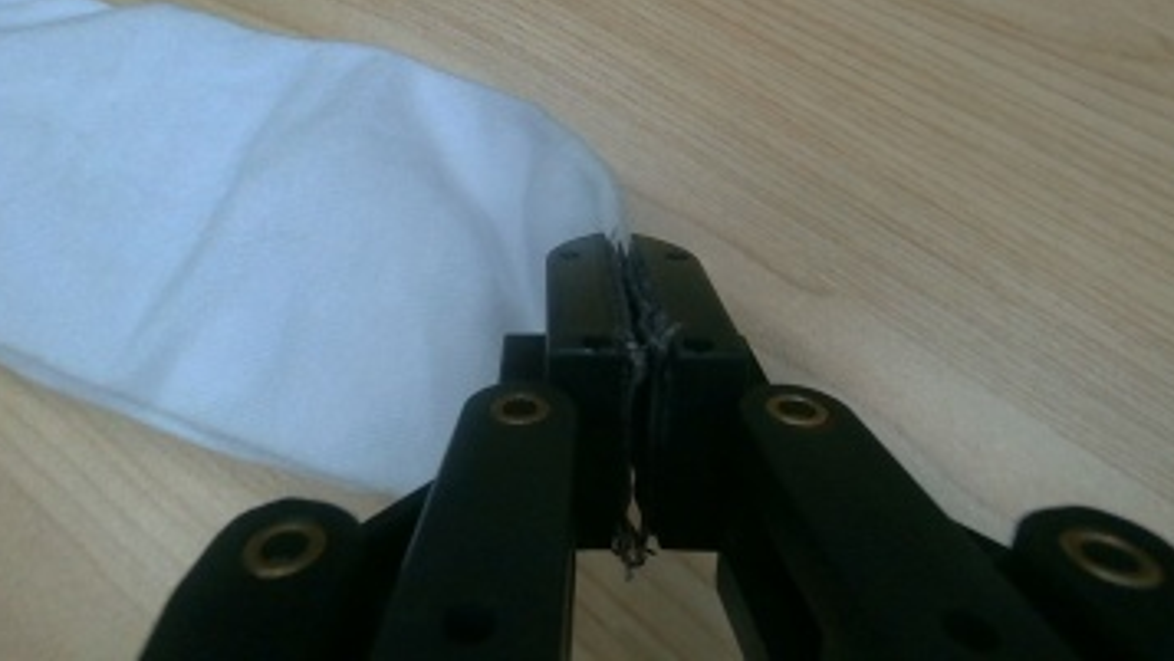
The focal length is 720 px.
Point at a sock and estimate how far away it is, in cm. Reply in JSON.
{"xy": [218, 218], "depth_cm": 13.6}
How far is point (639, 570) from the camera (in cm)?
12.3
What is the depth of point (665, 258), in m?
0.098
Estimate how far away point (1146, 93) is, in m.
0.155
